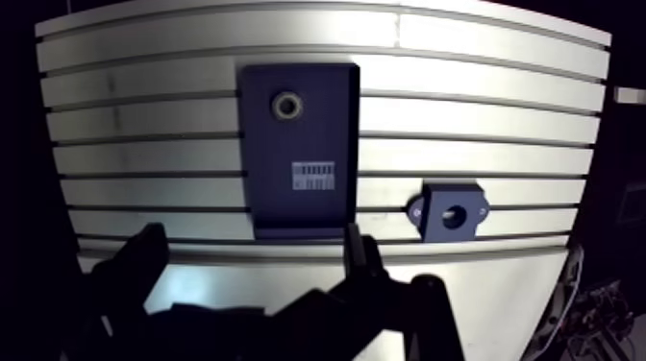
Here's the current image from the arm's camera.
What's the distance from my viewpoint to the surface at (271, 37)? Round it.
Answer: The depth is 38 centimetres.
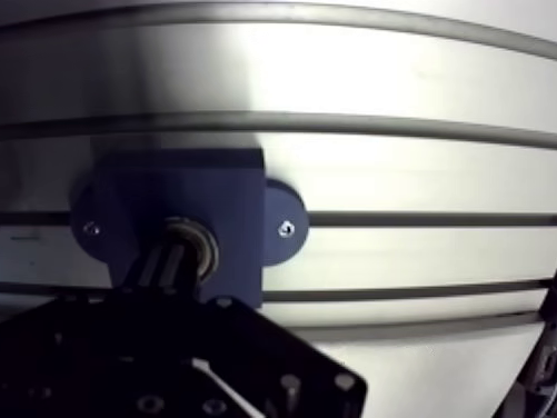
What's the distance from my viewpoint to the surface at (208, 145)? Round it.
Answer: The depth is 19 centimetres.
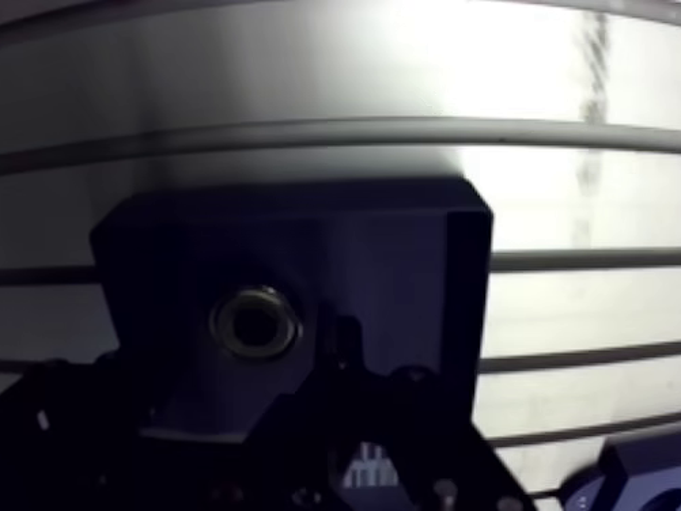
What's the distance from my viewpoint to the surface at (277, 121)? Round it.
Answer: The depth is 17 centimetres.
